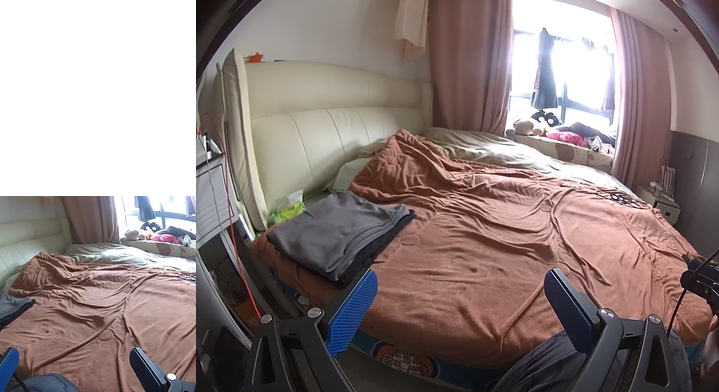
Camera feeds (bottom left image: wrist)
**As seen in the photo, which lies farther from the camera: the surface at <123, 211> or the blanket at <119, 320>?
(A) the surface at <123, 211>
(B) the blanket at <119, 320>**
(A)

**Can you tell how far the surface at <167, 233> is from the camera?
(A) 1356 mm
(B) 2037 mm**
(A)

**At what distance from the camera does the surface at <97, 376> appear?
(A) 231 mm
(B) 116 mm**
(A)

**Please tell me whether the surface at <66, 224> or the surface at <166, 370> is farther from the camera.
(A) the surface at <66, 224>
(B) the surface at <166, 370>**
(A)

